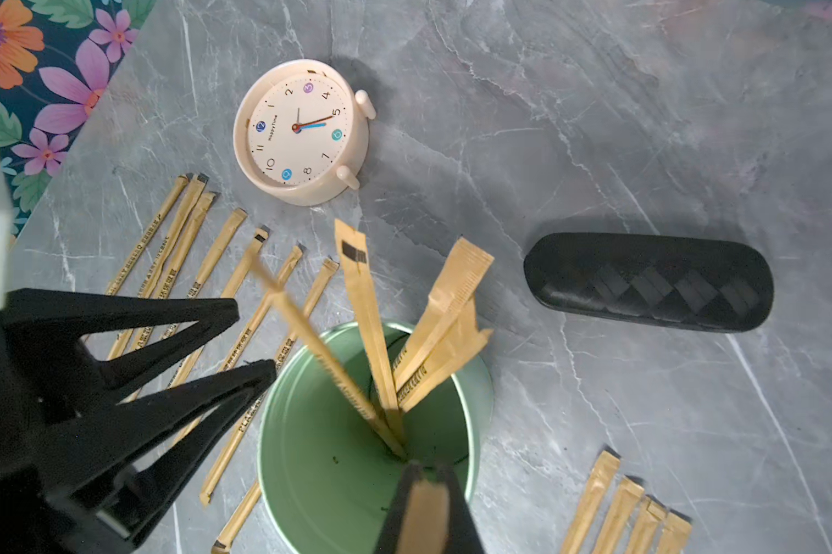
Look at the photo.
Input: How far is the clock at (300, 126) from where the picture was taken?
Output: 0.35 m
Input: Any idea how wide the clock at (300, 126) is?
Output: 0.13 m
